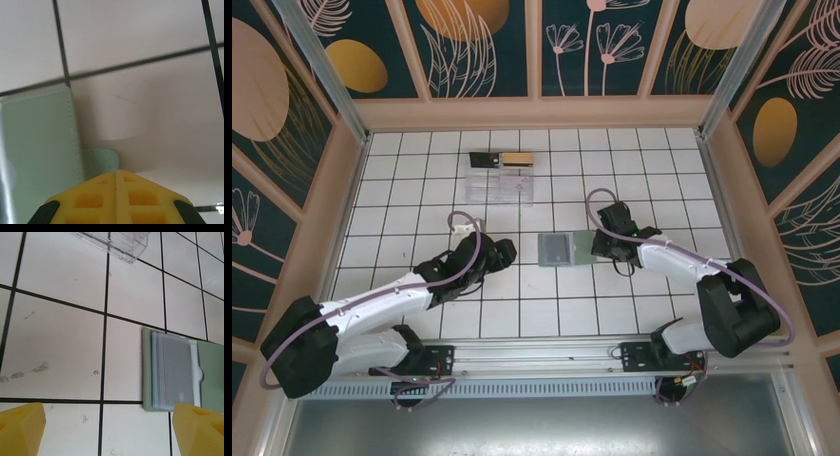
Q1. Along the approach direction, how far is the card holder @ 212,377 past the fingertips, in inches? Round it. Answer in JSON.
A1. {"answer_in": 6}

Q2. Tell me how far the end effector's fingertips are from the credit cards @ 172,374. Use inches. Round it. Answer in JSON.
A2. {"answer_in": 7}

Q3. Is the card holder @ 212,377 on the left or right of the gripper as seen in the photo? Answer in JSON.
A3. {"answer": "right"}

